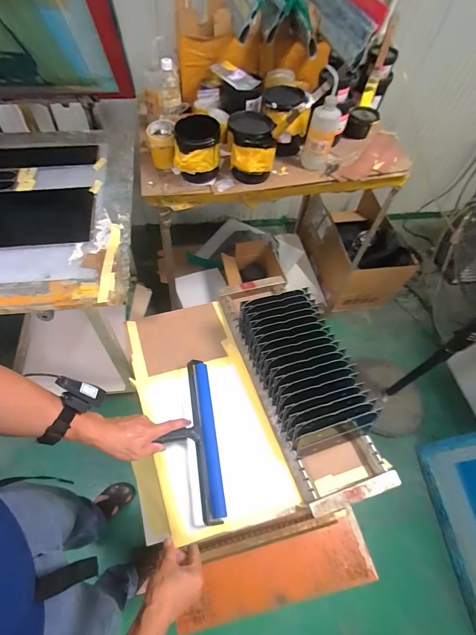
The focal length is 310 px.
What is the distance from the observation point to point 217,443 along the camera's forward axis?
609mm

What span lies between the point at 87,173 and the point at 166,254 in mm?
881

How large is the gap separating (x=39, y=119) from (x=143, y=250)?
0.74 metres

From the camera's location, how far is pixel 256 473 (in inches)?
22.40

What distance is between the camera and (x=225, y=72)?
113.8 cm

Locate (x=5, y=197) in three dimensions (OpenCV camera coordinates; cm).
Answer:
(-78.8, -38.8, 103.2)

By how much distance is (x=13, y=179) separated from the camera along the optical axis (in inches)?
33.05

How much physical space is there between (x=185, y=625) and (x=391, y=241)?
5.623ft

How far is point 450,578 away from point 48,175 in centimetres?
192.5

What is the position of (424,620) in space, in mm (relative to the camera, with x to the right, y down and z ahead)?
(678, 1111, 1015)

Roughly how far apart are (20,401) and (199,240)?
1785 mm

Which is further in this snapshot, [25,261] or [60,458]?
[60,458]

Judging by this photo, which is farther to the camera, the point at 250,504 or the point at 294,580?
the point at 294,580

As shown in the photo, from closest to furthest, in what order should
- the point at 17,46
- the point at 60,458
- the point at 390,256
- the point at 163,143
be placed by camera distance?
the point at 17,46
the point at 163,143
the point at 60,458
the point at 390,256

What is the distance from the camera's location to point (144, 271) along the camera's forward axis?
179.0cm

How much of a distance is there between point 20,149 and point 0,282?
1.742 ft

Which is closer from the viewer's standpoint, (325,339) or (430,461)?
(325,339)

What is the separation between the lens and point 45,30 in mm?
713

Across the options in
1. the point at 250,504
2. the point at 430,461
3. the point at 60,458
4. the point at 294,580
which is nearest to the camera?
the point at 250,504

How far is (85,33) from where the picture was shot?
29.52 inches

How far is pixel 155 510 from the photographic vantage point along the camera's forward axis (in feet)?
2.06

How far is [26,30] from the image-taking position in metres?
0.70

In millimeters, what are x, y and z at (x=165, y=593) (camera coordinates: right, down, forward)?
(-101, 388, 363)
